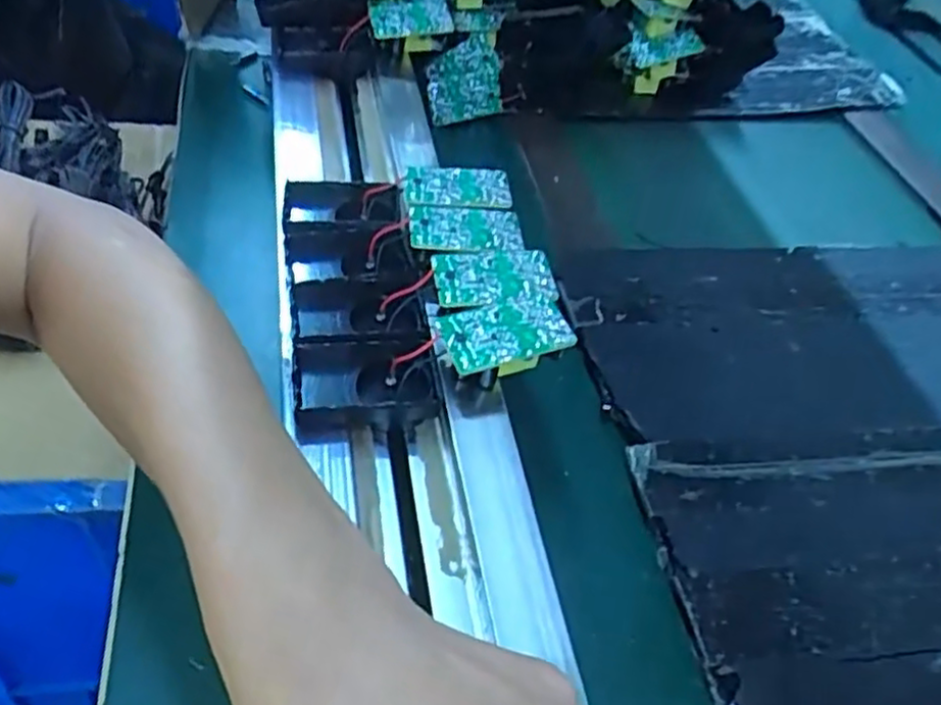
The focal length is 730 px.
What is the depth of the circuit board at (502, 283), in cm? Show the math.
Opposite edges: (434, 282), (552, 276)
Actual size ≈ 6.3 cm
Apparent size = √((552 - 434)² + (282 - 276)²) = 118 px
Depth = focal length · actual size / apparent size = 730 · 6.3 / 118 = 39.0 cm
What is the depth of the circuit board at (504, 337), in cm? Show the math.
Opposite edges: (437, 345), (561, 313)
Actual size ≈ 6.4 cm
Apparent size = √((561 - 437)² + (345 - 313)²) = 128 px
Depth = focal length · actual size / apparent size = 730 · 6.4 / 128 = 36.5 cm
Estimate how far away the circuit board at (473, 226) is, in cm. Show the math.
Opposite edges: (408, 230), (521, 230)
Actual size ≈ 6.3 cm
Apparent size = 521 - 408 = 113 px
Depth = focal length · actual size / apparent size = 730 · 6.3 / 113 = 40.7 cm
